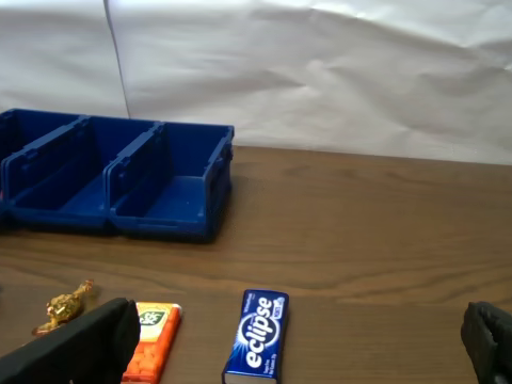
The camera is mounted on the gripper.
In the gripper frame, the vertical correction needed to align with the dark blue mint tin seen at (253, 364) is 139 millimetres down.
Only counting the approach direction, the dark blue mint tin seen at (253, 364) is forward of the fingertip plane by 80 millimetres.
The arm's lateral step to align the jaws with the dark blue mint tin seen at (253, 364) is 36 millimetres left.
